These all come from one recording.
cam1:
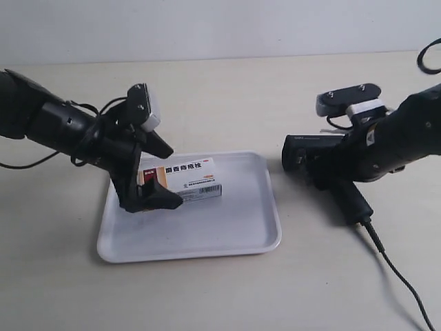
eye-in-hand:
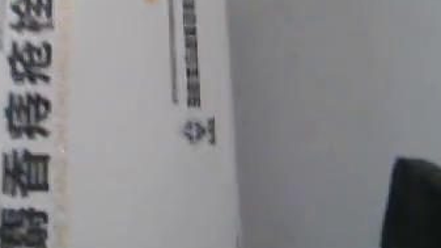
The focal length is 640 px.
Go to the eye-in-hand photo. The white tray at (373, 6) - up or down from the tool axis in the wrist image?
Up
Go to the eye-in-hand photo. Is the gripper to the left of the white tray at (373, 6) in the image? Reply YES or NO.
YES
